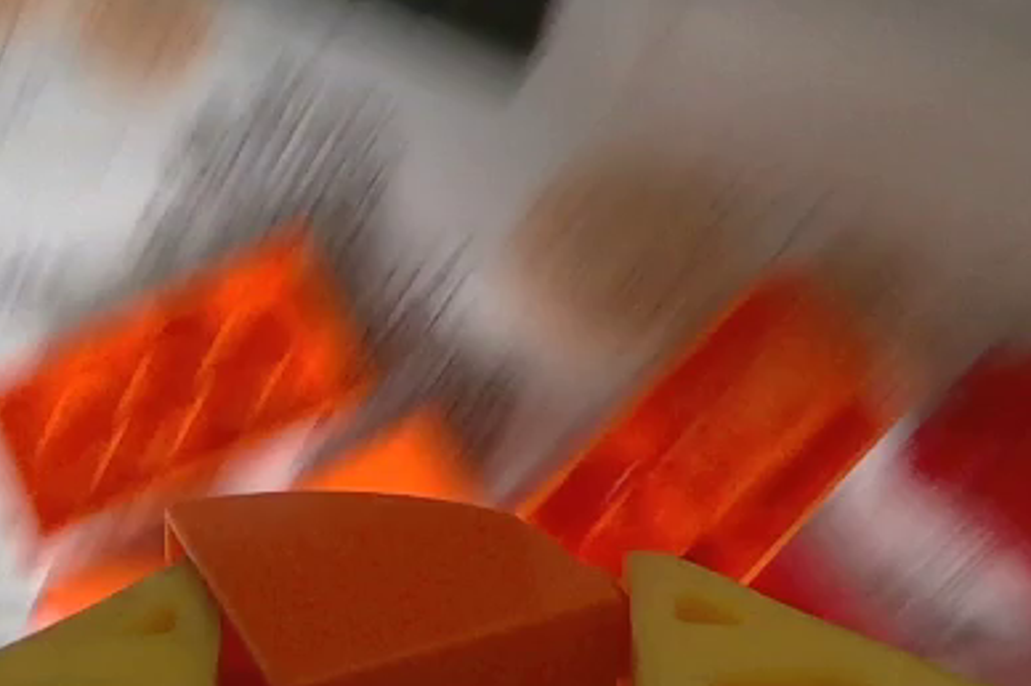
**Which direction, left or right as seen in the image, should the small orange-red plastic brick located at (142, 405) be nudged to get it farther from the orange brick located at (418, 652)?**
Left

**To touch the small orange-red plastic brick located at (142, 405) and then the orange brick located at (418, 652), should the gripper travel to the left or right?**
Right

**If they were exactly equal in size, which would fill less of the frame: the small orange-red plastic brick located at (142, 405) or the orange brick located at (418, 652)?**
The small orange-red plastic brick

